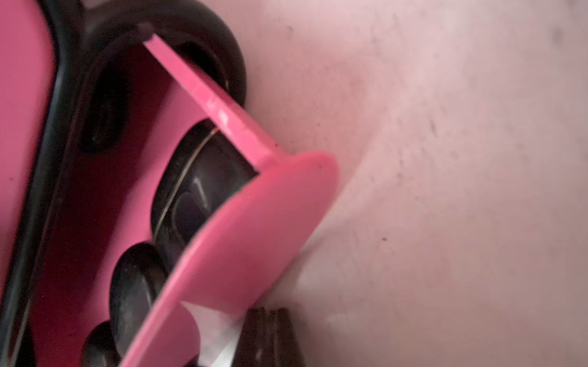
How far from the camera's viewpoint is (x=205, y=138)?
78 millimetres

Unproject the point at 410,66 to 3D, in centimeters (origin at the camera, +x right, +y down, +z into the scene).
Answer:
(3.2, -3.0, 7.5)

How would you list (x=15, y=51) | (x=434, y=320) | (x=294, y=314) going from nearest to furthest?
(x=15, y=51)
(x=434, y=320)
(x=294, y=314)

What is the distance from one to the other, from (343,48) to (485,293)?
0.073 meters

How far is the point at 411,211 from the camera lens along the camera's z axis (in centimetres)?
7.6

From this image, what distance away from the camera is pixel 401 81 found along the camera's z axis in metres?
0.076

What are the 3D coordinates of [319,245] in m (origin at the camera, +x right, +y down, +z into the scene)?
(0.008, 0.019, 0.093)

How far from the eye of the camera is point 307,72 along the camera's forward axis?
92 mm

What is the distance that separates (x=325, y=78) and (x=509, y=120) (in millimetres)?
49

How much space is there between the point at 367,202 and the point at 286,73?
0.170ft

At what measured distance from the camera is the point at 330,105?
8.7 cm

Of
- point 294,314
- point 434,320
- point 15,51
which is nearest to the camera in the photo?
point 15,51

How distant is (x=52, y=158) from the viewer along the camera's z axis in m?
0.073

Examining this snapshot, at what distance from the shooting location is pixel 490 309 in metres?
0.068

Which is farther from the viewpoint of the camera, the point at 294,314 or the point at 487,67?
the point at 294,314

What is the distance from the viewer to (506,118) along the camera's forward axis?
2.58 inches

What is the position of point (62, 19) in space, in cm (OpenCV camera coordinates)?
(-5.4, -3.6, 5.7)

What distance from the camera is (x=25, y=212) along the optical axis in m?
0.077

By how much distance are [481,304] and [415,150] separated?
38mm

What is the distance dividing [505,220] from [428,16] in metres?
0.052

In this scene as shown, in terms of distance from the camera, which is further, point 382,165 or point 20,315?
point 20,315

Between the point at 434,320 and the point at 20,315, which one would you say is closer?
the point at 434,320

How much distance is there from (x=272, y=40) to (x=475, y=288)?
97 millimetres
